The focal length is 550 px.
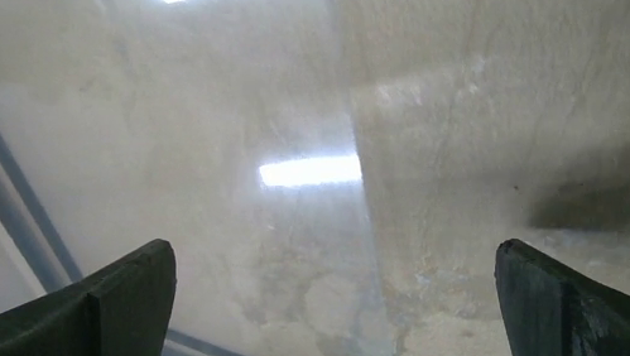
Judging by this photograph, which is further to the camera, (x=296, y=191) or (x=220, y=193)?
(x=220, y=193)

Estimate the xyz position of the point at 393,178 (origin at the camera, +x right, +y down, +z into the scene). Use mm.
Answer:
(24, 0, 167)

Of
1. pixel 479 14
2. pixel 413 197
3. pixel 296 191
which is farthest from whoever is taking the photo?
pixel 296 191

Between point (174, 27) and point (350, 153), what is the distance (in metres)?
0.068

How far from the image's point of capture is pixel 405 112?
0.499ft

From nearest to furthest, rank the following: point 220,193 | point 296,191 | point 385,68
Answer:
point 385,68 → point 296,191 → point 220,193

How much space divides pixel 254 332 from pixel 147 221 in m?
0.074

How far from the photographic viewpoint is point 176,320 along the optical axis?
0.989ft

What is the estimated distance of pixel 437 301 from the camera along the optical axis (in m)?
0.190

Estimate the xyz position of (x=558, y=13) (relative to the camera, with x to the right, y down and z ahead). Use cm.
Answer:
(5.3, -3.6, 11.7)

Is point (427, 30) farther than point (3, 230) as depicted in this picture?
No

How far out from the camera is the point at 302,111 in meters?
0.170

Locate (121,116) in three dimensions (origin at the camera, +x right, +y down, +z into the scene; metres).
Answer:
(-0.075, -0.024, 0.218)

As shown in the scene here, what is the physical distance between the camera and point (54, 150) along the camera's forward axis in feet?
0.852

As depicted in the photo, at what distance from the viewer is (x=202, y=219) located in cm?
23.2

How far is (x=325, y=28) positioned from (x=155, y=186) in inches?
4.68

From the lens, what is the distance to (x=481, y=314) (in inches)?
7.18

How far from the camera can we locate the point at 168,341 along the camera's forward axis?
311 mm

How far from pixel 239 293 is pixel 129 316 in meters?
0.137

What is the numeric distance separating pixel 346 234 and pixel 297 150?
35 millimetres

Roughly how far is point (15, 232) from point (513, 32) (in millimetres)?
320

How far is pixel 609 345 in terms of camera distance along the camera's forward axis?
8.4 centimetres

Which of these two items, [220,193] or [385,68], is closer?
[385,68]
